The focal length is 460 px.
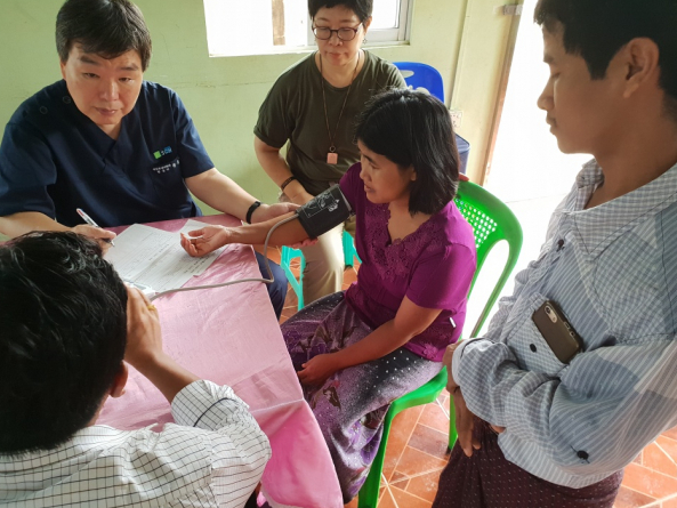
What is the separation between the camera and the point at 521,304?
2.83 ft

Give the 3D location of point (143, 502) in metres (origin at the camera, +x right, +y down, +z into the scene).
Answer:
(-0.23, 0.30, 0.55)

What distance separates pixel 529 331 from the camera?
806mm

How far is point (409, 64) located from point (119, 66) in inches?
62.0

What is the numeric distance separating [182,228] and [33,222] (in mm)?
396

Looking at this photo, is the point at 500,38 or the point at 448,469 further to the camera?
the point at 500,38

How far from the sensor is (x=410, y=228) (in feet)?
3.93

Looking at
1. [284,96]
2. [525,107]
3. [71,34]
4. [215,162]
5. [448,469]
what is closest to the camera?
[448,469]

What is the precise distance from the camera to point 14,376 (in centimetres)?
50

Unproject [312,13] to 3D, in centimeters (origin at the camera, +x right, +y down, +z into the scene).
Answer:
(-10, -90, 172)

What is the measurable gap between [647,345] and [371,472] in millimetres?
953

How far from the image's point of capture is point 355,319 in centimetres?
137

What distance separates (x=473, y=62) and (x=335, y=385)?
2310 mm

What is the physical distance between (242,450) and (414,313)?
580 millimetres

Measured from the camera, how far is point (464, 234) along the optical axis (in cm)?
116

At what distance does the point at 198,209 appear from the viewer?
1665 millimetres

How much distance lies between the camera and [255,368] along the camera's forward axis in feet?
2.87

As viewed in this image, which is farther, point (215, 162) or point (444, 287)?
point (215, 162)

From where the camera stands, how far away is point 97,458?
56 centimetres

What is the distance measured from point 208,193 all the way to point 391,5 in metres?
1.71

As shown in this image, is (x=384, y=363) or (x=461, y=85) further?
(x=461, y=85)

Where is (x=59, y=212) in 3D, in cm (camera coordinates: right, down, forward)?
(-88, -13, 145)

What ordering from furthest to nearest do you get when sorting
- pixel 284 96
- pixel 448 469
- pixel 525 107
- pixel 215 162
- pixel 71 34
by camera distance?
pixel 525 107
pixel 215 162
pixel 284 96
pixel 71 34
pixel 448 469
